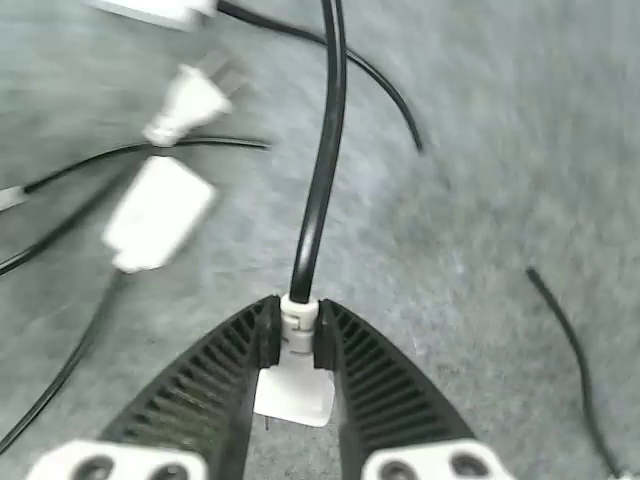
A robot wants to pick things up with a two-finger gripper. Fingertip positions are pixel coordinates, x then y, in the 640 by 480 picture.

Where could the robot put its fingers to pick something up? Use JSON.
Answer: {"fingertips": [[116, 187], [208, 248]]}

